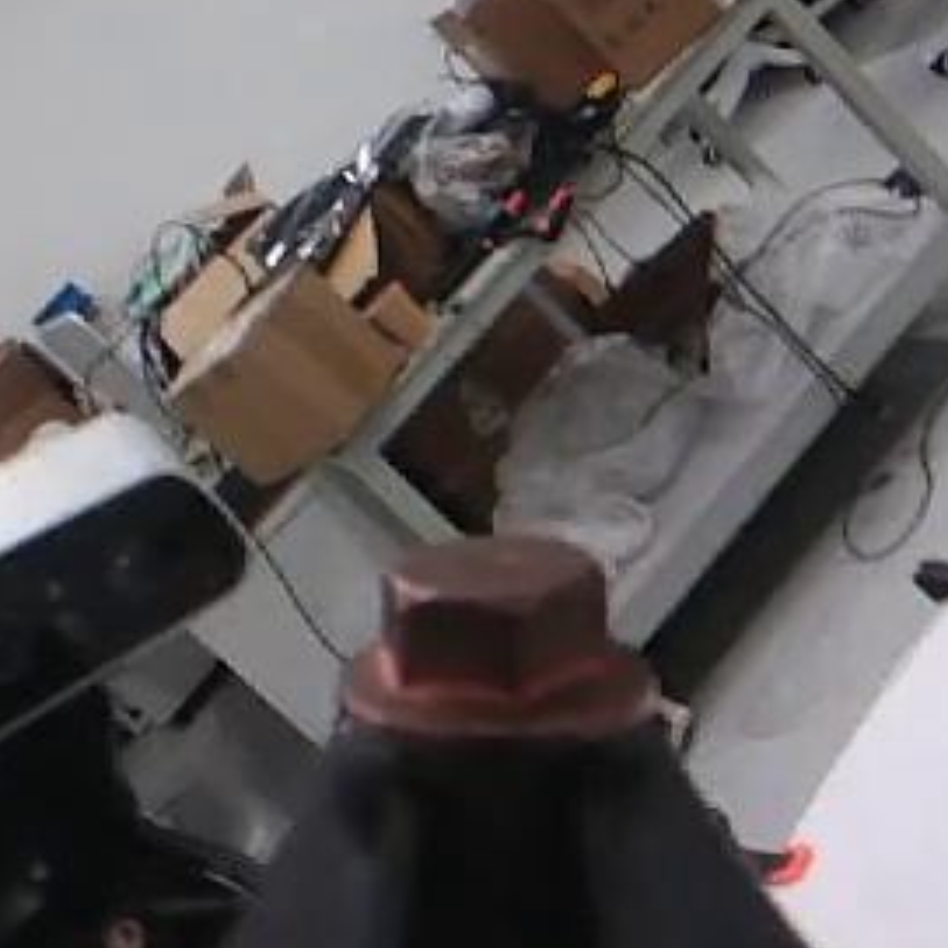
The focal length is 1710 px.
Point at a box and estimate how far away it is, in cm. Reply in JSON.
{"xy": [281, 386], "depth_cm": 223.1}
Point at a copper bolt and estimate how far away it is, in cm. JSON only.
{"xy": [501, 648], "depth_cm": 10.2}
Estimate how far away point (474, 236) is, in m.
2.465
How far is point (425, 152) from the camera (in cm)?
248.7
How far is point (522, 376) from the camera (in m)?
2.886
